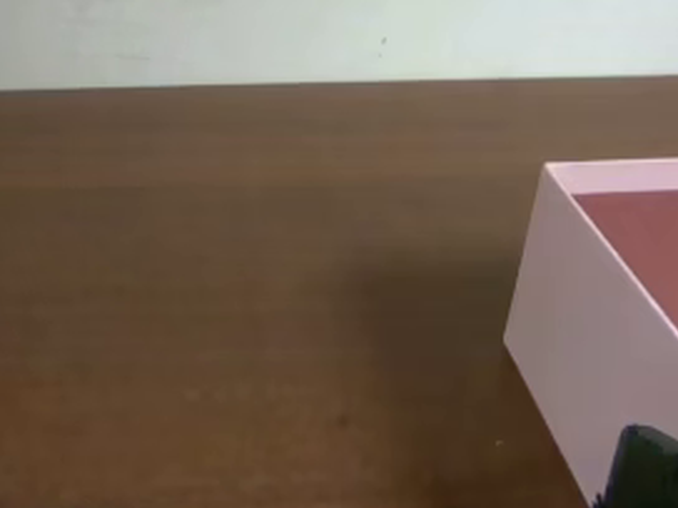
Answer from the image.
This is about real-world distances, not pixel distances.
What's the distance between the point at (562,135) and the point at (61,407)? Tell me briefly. Around 382 millimeters.
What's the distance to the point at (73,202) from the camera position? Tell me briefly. 459 millimeters from the camera.
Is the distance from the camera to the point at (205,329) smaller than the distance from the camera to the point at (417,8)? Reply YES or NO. YES
